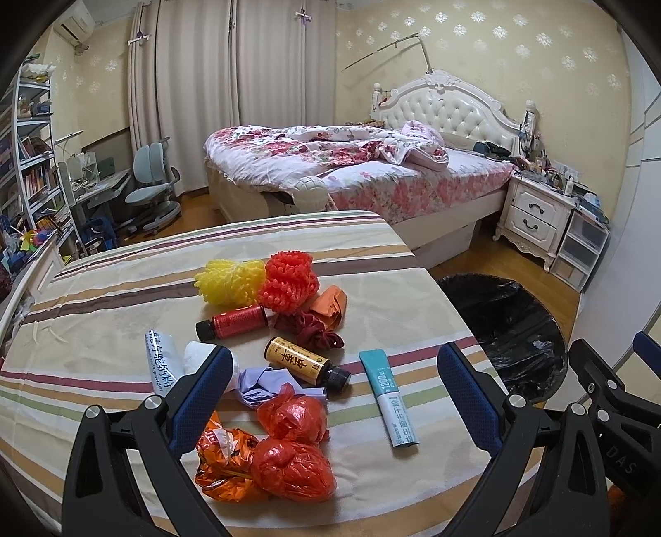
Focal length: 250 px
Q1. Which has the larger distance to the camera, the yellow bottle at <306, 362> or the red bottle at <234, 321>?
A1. the red bottle

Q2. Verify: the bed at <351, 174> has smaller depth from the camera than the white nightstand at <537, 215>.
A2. yes

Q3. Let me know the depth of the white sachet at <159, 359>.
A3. 17.2 cm

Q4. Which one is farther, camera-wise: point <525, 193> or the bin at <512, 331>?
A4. point <525, 193>

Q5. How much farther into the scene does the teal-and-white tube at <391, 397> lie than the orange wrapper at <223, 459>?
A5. 6.1 cm

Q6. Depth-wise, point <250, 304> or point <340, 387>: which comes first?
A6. point <340, 387>

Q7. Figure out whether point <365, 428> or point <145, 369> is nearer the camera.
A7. point <365, 428>

